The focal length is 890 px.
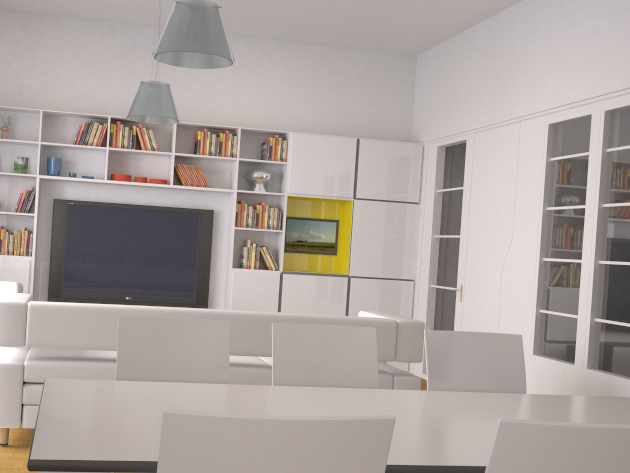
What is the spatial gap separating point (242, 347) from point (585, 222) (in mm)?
2849

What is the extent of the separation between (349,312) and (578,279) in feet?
10.5

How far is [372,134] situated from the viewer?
9955 mm

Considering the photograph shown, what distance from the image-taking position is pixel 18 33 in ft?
29.3

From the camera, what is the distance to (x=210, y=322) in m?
3.77

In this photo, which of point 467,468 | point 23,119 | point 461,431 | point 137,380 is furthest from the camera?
point 23,119

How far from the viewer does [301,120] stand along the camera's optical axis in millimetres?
9737

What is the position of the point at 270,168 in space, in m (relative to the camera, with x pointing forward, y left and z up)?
(9.56, 0.48, 0.73)

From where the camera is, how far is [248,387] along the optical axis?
331 cm

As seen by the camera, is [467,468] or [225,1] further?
[225,1]

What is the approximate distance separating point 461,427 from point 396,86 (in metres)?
7.56

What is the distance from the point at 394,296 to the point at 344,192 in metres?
1.24

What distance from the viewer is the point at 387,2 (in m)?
8.04

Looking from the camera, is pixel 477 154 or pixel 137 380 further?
pixel 477 154

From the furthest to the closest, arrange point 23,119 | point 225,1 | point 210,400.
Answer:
point 23,119, point 225,1, point 210,400

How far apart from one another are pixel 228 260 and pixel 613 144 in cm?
420

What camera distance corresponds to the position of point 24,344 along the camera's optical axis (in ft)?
16.3

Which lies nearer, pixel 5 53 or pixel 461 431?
pixel 461 431

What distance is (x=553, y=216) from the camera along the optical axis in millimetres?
7154

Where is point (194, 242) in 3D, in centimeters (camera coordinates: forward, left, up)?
(926, 127, -6)

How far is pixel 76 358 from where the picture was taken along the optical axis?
5.17 meters

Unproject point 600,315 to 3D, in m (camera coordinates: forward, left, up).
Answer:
(6.45, -2.01, -0.56)

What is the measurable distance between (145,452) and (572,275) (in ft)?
17.1
